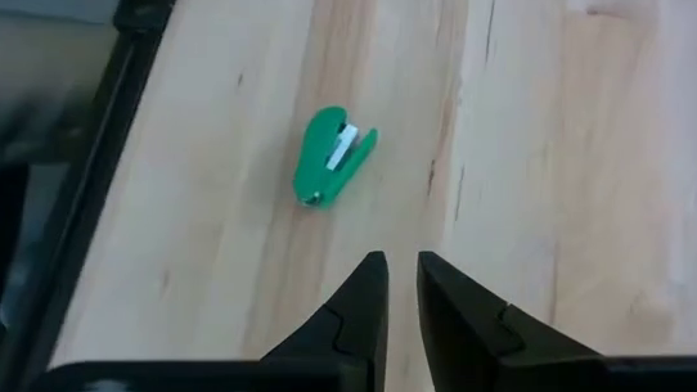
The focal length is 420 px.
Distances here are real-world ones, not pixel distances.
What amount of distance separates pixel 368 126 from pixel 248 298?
8.6 centimetres

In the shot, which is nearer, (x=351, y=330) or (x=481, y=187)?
(x=351, y=330)

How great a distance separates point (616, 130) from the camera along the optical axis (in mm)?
174

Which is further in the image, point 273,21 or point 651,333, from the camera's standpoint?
point 273,21

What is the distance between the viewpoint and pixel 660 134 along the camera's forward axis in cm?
17.3

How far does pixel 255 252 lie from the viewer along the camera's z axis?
168mm

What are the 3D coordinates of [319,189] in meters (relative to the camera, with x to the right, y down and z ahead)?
(-0.011, -0.002, 0.161)

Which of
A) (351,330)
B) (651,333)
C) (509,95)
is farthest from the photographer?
(509,95)

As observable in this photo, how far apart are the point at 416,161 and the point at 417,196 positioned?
0.01 m

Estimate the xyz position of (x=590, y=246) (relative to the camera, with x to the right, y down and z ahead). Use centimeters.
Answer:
(9.7, 2.0, 16.1)

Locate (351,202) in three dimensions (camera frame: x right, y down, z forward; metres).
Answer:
(0.002, 0.003, 0.172)

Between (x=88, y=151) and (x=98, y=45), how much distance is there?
7.0cm

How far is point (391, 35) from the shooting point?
0.638 feet

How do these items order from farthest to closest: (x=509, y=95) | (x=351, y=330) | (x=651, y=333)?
(x=509, y=95) > (x=651, y=333) > (x=351, y=330)

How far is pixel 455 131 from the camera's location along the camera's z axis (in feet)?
0.59

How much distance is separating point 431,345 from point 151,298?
12.1cm

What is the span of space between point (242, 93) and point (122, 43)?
6.3 centimetres

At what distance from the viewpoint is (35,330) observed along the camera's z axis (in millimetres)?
165

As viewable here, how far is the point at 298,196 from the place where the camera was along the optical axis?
0.16 m

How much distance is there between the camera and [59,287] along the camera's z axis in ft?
0.55

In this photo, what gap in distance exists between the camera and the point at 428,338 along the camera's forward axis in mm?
93

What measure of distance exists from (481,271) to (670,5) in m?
0.16

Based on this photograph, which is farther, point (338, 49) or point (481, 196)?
point (338, 49)
